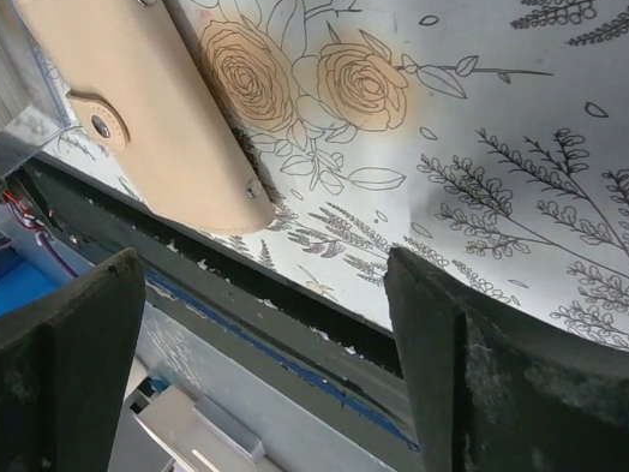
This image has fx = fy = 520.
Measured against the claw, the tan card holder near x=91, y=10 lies left.
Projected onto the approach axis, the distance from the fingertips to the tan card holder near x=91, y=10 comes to 6 cm.
